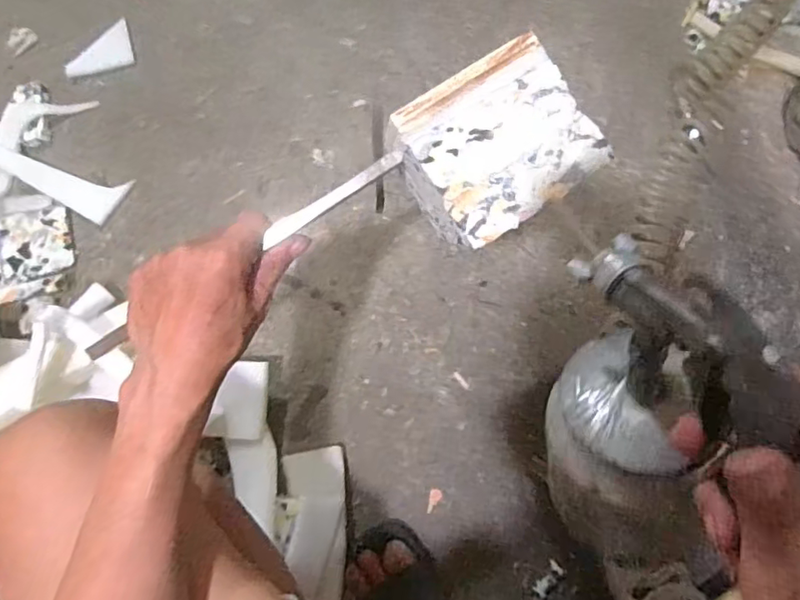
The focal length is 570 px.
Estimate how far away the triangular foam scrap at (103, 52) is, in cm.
87.8
